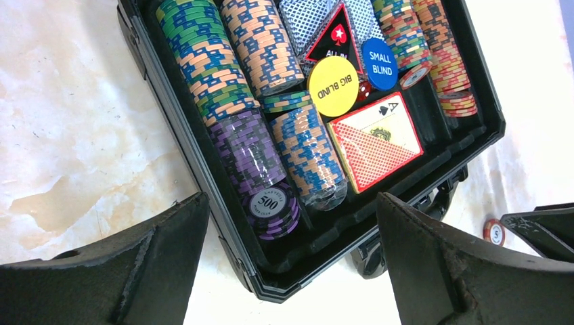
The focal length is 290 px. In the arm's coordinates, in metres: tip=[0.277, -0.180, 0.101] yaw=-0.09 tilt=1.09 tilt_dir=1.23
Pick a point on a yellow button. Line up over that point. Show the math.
Yellow button: at (334, 78)
Where the gripper would land: (259, 203)
Error right in the image: about 0.059 m
Error up in the image: about 0.100 m
Image right, in the arm's axes = (cos(yaw), sin(yaw)) = (cos(-0.09), sin(-0.09)) = (0.996, -0.090)
Image up, in the arm's axes = (-sin(yaw), cos(yaw)) = (0.090, 0.996)
Move = error right * image right + error up * image up = 0.059 * (0.996, -0.090) + 0.100 * (0.090, 0.996) = (0.068, 0.094) m
Goal = tip + move = (0.277, -0.180) + (0.068, 0.094) = (0.345, -0.086) m
Distance to move = sqrt(0.068^2 + 0.094^2) = 0.116 m
Lined up to begin with (within 0.02 m)? 0.116 >= 0.02, so no
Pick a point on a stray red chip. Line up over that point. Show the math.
Stray red chip: at (493, 231)
Where the gripper would land: (259, 203)
Error right in the image: about 0.329 m
Error up in the image: about -0.031 m
Image right, in the arm's axes = (cos(yaw), sin(yaw)) = (cos(-0.09), sin(-0.09)) = (0.996, -0.090)
Image up, in the arm's axes = (-sin(yaw), cos(yaw)) = (0.090, 0.996)
Move = error right * image right + error up * image up = 0.329 * (0.996, -0.090) + (-0.031) * (0.090, 0.996) = (0.325, -0.060) m
Goal = tip + move = (0.277, -0.180) + (0.325, -0.060) = (0.602, -0.240) m
Distance to move = sqrt(0.325^2 + (-0.060)^2) = 0.330 m
Lined up to begin with (within 0.02 m)? 0.330 >= 0.02, so no
